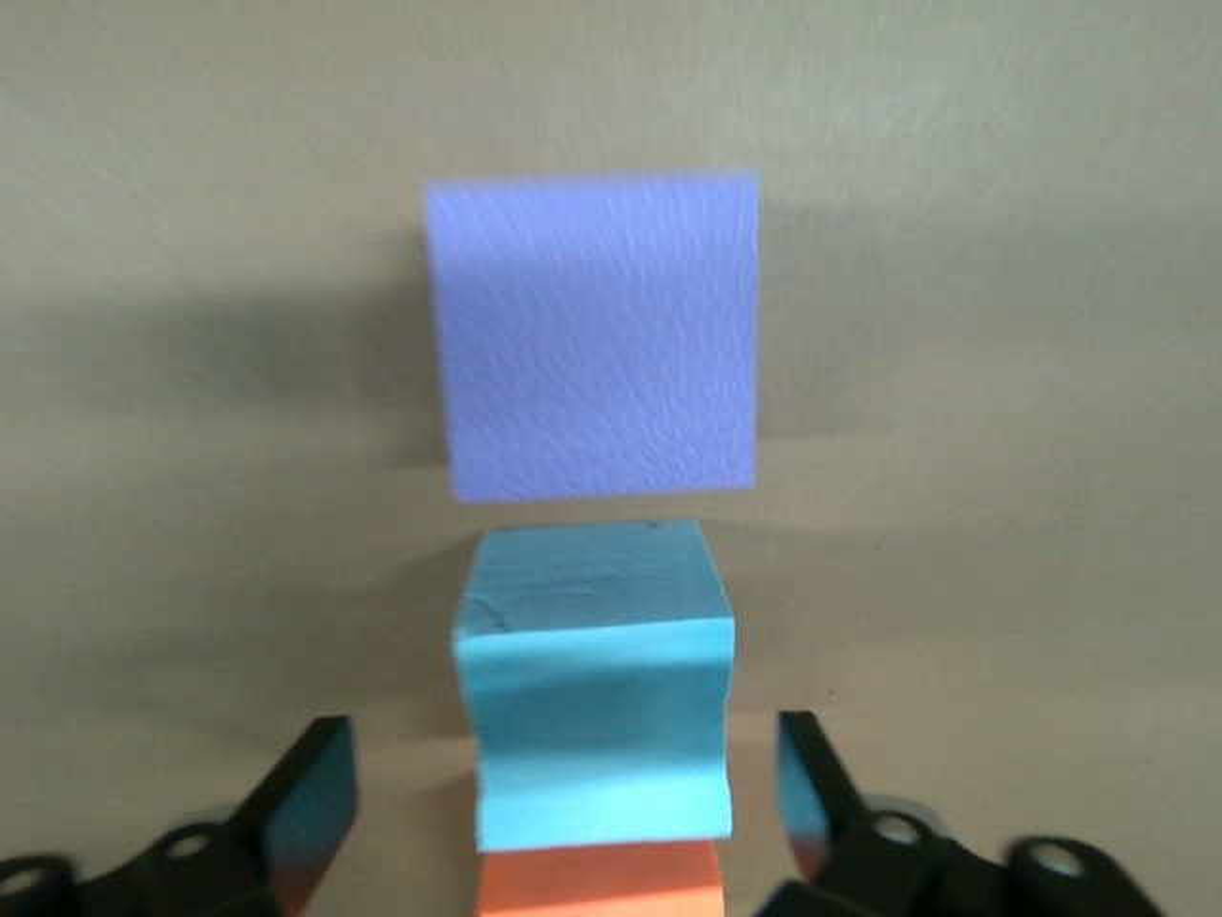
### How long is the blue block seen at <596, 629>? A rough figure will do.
Along its longest axis, the blue block seen at <596, 629> measures 3 inches.

